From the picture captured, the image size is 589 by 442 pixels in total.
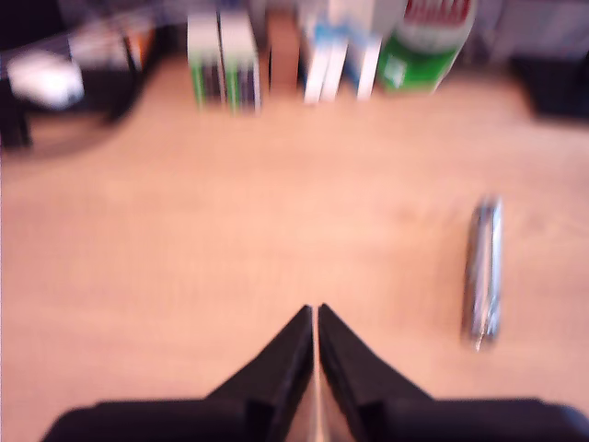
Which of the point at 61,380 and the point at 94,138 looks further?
the point at 94,138

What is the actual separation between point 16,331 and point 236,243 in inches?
4.92

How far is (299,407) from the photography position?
0.322ft

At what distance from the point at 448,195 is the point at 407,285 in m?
0.101

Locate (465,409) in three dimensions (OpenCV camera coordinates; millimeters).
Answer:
(21, 24, 55)

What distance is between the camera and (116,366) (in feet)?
0.662

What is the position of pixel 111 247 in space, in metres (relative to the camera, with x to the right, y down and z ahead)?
(-0.121, 0.011, 0.262)

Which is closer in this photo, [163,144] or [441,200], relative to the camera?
[441,200]

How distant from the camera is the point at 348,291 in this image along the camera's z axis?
24.1cm

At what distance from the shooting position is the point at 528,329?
0.225 meters

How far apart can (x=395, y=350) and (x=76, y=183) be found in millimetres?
255

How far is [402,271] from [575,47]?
46.3 centimetres

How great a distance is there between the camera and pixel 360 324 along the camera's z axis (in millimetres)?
224

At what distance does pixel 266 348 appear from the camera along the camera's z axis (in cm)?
10.0

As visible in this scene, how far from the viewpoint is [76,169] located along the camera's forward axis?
0.323 meters

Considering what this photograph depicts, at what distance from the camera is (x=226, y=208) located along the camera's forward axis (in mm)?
294

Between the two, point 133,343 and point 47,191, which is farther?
point 47,191

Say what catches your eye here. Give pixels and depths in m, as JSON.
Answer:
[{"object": "laser pointer", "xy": [483, 271], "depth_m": 0.250}]
